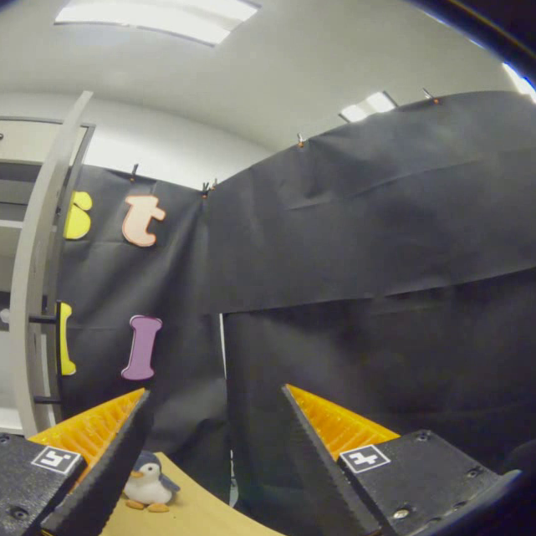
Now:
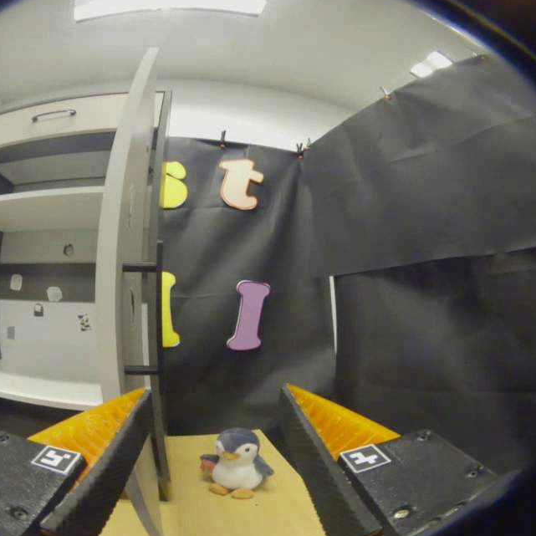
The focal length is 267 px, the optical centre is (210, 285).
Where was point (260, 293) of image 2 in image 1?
[152, 327]
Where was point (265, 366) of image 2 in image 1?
[158, 395]
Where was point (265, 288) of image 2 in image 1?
[157, 322]
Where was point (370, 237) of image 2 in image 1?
[258, 279]
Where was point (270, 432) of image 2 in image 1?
[172, 454]
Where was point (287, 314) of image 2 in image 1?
[178, 348]
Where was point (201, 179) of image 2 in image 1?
[105, 212]
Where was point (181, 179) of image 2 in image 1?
[87, 210]
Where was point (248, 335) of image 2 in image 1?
[141, 366]
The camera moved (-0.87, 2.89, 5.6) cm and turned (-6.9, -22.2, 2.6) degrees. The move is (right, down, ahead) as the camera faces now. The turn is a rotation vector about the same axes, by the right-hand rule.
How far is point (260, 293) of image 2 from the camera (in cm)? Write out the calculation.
Same point in image 1: (152, 327)
Lens distortion: too large to triangulate
Depth by eye: about 110.2 cm
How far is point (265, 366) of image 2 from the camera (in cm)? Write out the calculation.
Same point in image 1: (158, 395)
Lens distortion: too large to triangulate
Depth by eye: about 107.7 cm
